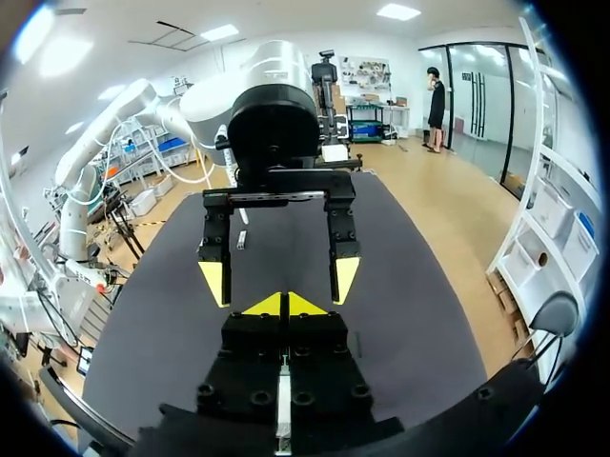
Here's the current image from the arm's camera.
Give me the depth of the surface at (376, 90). 3318 mm.
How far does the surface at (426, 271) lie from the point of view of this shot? 288 mm.
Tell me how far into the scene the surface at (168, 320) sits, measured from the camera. 276 mm.
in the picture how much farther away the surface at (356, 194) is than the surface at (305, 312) 432 mm.
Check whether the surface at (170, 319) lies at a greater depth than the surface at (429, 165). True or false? False.
